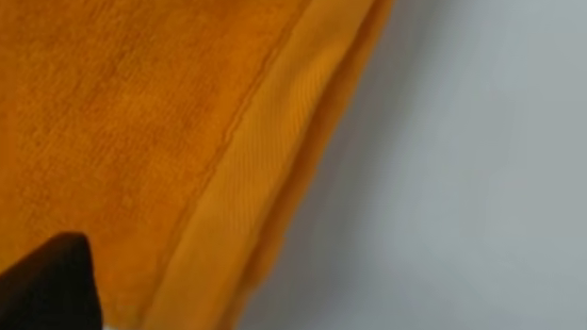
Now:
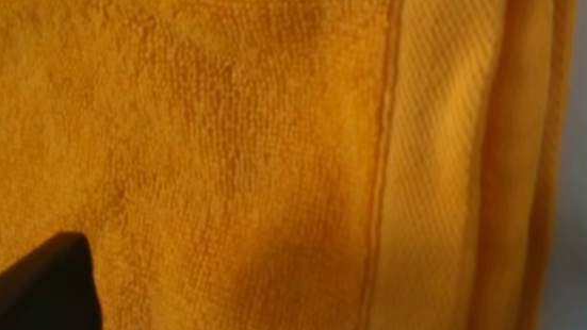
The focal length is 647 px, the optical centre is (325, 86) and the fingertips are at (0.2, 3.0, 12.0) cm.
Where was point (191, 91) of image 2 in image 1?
out of view
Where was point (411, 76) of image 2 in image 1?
[295, 46]
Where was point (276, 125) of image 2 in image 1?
[175, 41]
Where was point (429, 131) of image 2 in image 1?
[291, 83]
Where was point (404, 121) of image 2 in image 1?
[278, 71]
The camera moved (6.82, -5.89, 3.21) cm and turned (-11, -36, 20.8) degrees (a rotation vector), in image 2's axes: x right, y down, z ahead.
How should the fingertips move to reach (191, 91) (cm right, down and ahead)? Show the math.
Match in image 1: out of view, so can't triangulate
Depth ≈ 13.6 cm
Right of the camera = (x − centre x) × depth / focal length = (191 − 325) × 13.6 / 647 = -2.8 cm
Down from the camera = (y − centre y) × depth / focal length = (91 − 86) × 13.6 / 647 = 0.1 cm
From the fingertips = (right, down, depth) − fingertips = (-2.8, 0.1, 13.6) − (0.2, 3.0, 12.0) = (-3.0, -2.9, 1.6) cm
Between the fingers? no
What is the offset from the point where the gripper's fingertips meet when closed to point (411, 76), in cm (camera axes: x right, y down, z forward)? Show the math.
Match in image 1: (295, 46)
Lens distortion: small
Without the rotation = (295, 46) rotated by (11, 36, -20.8) degrees = (704, -173)
Shift in x = 704 − 411 = 293 px
Pixels from centre = 704 − 325 = 379 px
Depth = (focal length × move right − pixels from centre × move ahead) / shift = (647 × 6.82 − 379 × 3.21) / 293 = (4412.54 − 1216.59) / 293 = 3195.95 / 293 = 10.9 cm
Right of the camera = (x − centre x) × depth / focal length = (411 − 325) × 10.9 / 647 = 1.4 cm
Down from the camera = (y − centre y) × depth / focal length = (76 − 86) × 10.9 / 647 = -0.2 cm
From the fingertips = (right, down, depth) − fingertips = (1.4, -0.2, 10.9) − (0.2, 3.0, 12.0) = (1.2, -3.2, -1.1) cm
Between the fingers? no
